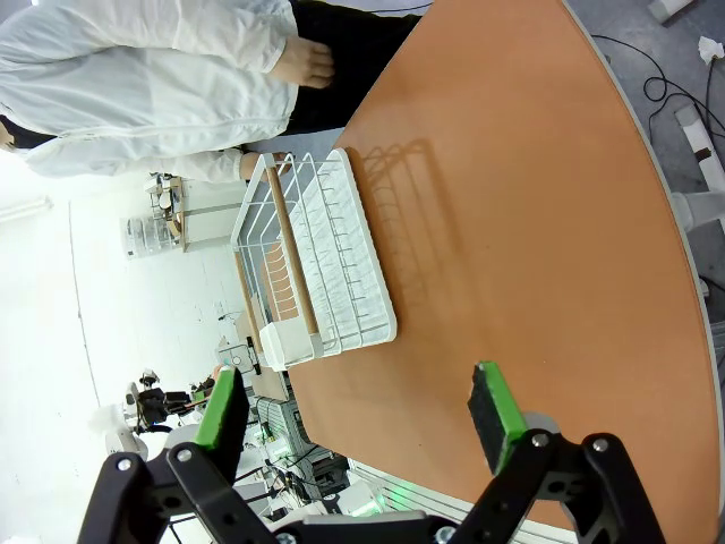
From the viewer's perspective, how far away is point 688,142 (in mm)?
837

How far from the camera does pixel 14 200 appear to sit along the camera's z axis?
3.570 metres

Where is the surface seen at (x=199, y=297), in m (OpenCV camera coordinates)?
(-2.008, 0.214, 4.774)

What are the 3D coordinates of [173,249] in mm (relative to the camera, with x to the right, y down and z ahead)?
(-2372, -377, 4761)

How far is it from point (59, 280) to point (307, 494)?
3829 millimetres

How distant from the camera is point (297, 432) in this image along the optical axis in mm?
2324

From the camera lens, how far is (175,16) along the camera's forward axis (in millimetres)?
449

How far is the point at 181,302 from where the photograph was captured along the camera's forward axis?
15.223 feet

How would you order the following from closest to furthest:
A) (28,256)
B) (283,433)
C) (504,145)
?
(504,145), (283,433), (28,256)

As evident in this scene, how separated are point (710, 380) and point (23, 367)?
5.261m

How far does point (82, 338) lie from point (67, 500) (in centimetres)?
190.4

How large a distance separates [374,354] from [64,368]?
460.1cm

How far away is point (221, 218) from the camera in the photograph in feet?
15.387

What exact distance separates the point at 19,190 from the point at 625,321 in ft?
17.878

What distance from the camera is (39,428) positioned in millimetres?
3303

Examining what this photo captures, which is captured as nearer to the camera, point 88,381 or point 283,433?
point 283,433

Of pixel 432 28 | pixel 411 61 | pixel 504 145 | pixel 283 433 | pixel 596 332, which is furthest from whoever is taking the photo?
pixel 283 433

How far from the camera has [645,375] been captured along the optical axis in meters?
0.266

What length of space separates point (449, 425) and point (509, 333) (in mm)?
193

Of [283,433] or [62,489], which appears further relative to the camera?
[62,489]

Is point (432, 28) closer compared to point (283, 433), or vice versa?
point (432, 28)

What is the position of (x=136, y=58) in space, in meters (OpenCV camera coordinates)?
(-0.370, -0.362, 0.528)

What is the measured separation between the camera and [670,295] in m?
0.241
